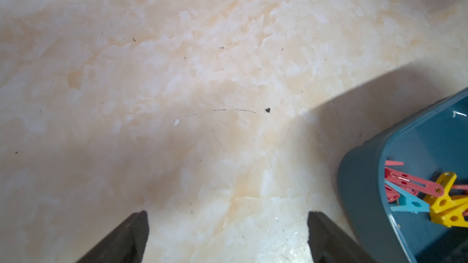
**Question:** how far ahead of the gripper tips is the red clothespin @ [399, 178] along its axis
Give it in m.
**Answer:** 0.086 m

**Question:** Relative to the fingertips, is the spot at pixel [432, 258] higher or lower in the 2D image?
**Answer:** lower

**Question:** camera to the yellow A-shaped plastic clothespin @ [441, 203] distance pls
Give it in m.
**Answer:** 0.199 m

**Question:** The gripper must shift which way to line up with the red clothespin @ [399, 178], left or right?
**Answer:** right

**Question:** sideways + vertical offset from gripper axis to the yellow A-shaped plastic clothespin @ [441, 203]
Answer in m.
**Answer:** right by 0.234 m, then down by 0.080 m

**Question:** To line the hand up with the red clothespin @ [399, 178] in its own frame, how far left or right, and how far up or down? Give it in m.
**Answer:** right by 0.187 m, then down by 0.056 m

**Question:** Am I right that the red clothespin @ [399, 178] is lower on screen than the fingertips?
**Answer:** no

